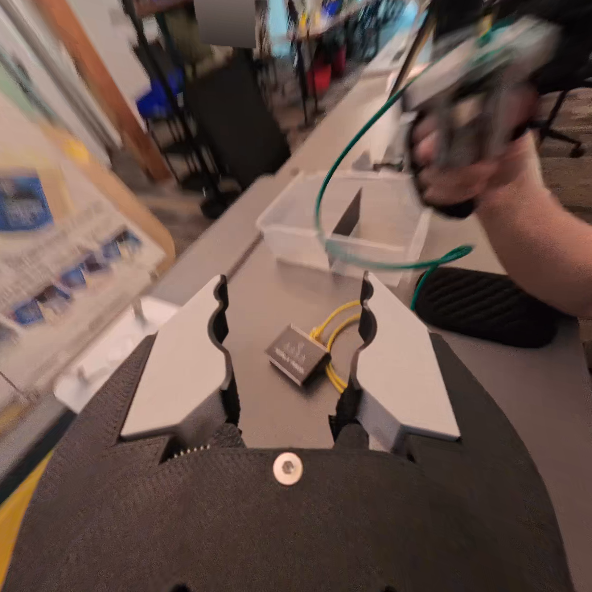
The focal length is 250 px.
Does the small dark switch @ <297, 358> sit beyond the 50 centimeters mark from the camera? Answer: no
Tell me if the grey table @ <283, 412> is beyond 60 centimeters from the camera. Answer: no
Of the point at <150, 289> and the point at <382, 131>, which lies nearer to the camera? Answer: the point at <150, 289>
Tell me by how much the point at <73, 51> is farther from the camera than the point at <392, 561>. A rough figure will do. Answer: about 189 centimeters
Between the point at <263, 156> and the point at <178, 120>, which is at greater depth? Answer: the point at <178, 120>
What's the depth of the point at <505, 334> in this frame? A rough figure will do. Answer: about 35 centimeters
Straight-line distance, the grey table @ <283, 412> to the small dark switch @ <297, 358>? A rough figure will do. Answer: about 8 centimeters
